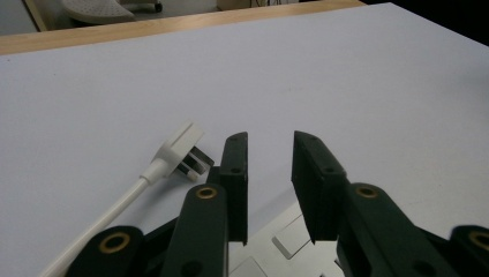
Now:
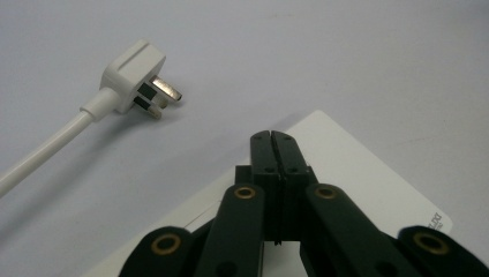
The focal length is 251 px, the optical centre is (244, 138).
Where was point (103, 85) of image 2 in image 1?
[156, 157]
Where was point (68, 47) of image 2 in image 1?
[123, 119]
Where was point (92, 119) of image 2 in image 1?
[148, 184]
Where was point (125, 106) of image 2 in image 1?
[170, 172]
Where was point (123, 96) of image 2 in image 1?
[171, 165]
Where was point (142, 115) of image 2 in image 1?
[181, 178]
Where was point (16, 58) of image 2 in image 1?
[85, 129]
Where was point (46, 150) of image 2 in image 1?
[116, 210]
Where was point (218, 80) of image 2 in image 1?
hidden
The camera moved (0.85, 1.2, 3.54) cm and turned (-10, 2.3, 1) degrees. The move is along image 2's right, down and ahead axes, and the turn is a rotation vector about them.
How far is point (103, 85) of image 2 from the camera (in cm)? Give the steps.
In image 1: (156, 157)
Lens distortion: small
With the camera's turn undone = (156, 157) rotated by (10, -2.3, -1) degrees = (144, 115)
Shift in x = 144 - 103 = 41 px
Pixels from centre = 144 - 244 = -100 px
Depth = (focal length · move right - pixels from centre · move ahead) / shift = (251 · 0.85 - (-100) · 3.54) / 41 = (213.35 - (-354)) / 41 = 567.35 / 41 = 13.8 cm
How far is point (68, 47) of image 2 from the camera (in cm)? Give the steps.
In image 1: (123, 119)
Lens distortion: small
With the camera's turn undone = (123, 119) rotated by (10, -2.3, -1) degrees = (106, 75)
Shift in x = 106 - 68 = 38 px
Pixels from centre = 106 - 244 = -138 px
Depth = (focal length · move right - pixels from centre · move ahead) / shift = (251 · 0.85 - (-138) · 3.54) / 38 = (213.35 - (-488.52)) / 38 = 701.87 / 38 = 18.5 cm
